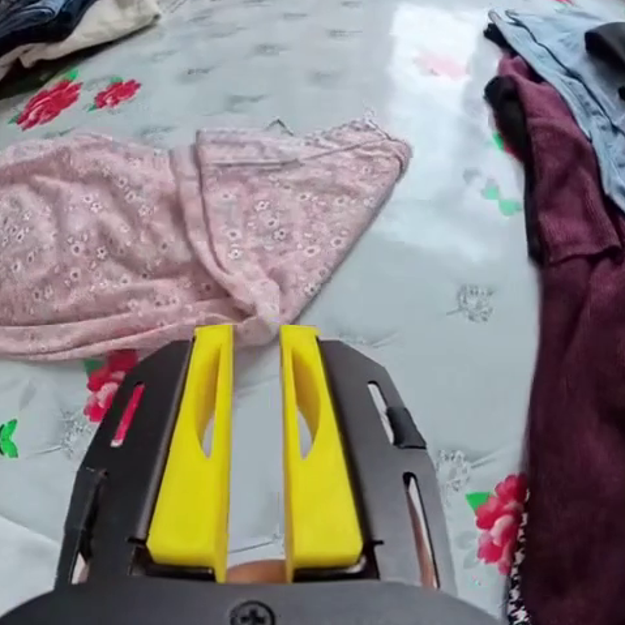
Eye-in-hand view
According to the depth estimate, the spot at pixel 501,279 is 310 millimetres from the camera.
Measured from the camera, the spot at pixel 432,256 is 317 millimetres away.
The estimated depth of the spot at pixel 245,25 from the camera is 515 millimetres.
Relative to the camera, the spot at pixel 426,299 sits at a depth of 301 millimetres.
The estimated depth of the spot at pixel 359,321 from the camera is 293 millimetres.
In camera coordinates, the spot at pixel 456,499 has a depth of 240 millimetres.
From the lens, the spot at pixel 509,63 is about 428 millimetres away.
